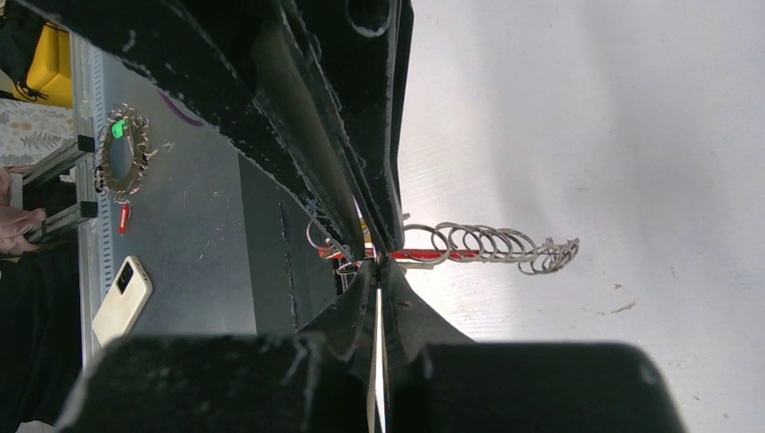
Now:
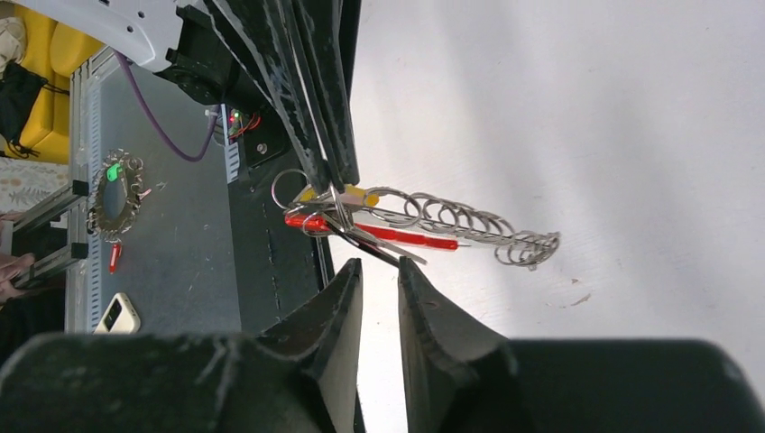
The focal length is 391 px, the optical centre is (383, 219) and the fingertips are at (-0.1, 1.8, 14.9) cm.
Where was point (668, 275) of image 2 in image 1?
[731, 290]
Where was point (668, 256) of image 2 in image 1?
[732, 268]
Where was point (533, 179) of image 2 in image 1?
[577, 167]
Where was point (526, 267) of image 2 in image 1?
[550, 273]
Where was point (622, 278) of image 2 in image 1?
[677, 287]
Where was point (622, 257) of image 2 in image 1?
[677, 265]
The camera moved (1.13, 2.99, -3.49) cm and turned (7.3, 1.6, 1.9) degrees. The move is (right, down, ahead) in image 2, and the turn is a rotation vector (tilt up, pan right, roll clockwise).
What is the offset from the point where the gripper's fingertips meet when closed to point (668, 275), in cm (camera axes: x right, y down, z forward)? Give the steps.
In image 1: (731, 290)
Lens distortion: small
Corrected for the turn = (731, 290) rotated by (-7.3, -1.6, -1.9) degrees = (725, 329)
Disparity in x = 725 - 668 = 57 px
Pixels from centre = 725 - 383 = 342 px
Depth = (focal length * move right - pixels from centre * move ahead) / disparity = (391 * 1.13 - 342 * (-3.49)) / 57 = (441.83 - (-1193.58)) / 57 = 1635.41 / 57 = 28.7 cm
Right of the camera: about 21.3 cm
Down from the camera: about 4.1 cm
Offset = (right, down, depth) - fingertips = (21.3, 4.1, 28.7) - (-0.1, 1.8, 14.9) = (21.4, 2.3, 13.8) cm
Between the fingers? no
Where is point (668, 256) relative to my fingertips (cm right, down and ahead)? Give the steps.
In image 1: (732, 268)
Lens distortion: small
Corrected for the turn = (732, 268) rotated by (-7.3, -1.6, -1.9) degrees = (723, 306)
Disparity in x = 723 - 668 = 55 px
Pixels from centre = 723 - 383 = 340 px
Depth = (focal length * move right - pixels from centre * move ahead) / disparity = (391 * 1.13 - 340 * (-3.49)) / 55 = (441.83 - (-1186.6)) / 55 = 1628.43 / 55 = 29.6 cm
Right of the camera: about 21.9 cm
Down from the camera: about 2.8 cm
Offset = (right, down, depth) - fingertips = (21.9, 2.8, 29.6) - (-0.1, 1.8, 14.9) = (22.0, 1.0, 14.7) cm
Between the fingers? no
